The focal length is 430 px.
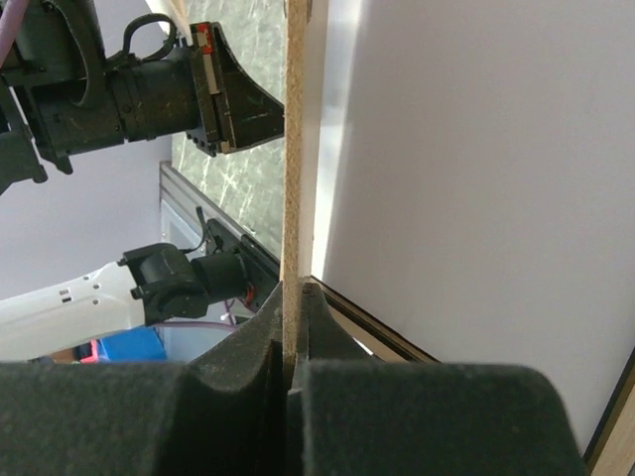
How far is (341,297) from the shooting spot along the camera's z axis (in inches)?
17.19

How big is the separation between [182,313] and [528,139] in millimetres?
392

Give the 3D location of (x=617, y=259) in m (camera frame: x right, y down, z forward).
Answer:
(0.168, 0.012, 0.239)

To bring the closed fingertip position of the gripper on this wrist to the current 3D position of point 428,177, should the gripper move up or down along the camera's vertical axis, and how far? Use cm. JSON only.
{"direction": "up", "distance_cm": 6.4}

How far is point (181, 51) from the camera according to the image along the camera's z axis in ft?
1.051

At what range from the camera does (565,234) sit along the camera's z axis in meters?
0.258

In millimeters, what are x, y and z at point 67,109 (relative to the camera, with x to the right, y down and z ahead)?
(-168, -86, 286)

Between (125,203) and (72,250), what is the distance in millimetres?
116

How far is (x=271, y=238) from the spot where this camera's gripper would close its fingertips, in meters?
0.376

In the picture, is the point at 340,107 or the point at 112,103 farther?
the point at 340,107

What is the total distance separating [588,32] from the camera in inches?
9.05

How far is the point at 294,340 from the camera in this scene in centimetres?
9.0

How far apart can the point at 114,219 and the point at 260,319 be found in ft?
2.384

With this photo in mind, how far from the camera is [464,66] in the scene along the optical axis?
0.946ft

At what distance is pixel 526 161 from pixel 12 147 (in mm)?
324

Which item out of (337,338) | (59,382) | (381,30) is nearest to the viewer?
(59,382)

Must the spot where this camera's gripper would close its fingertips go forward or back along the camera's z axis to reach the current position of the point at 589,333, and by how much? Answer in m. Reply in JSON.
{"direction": "forward", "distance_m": 0.108}

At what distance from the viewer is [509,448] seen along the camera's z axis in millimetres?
30

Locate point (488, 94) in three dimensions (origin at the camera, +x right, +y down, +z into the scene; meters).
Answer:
(0.111, -0.093, 0.279)

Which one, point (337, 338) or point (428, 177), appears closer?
point (337, 338)

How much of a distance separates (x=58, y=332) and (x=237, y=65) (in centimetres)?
31.5

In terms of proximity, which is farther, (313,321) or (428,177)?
(428,177)

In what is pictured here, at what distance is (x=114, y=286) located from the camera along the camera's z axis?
1.500ft

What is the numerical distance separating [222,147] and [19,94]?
0.450ft

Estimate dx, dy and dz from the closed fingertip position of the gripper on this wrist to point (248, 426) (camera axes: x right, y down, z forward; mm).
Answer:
(-2, 4, -99)

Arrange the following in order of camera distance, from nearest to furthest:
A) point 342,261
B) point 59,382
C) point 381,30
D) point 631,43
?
1. point 59,382
2. point 631,43
3. point 381,30
4. point 342,261

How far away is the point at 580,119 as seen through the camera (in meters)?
0.240
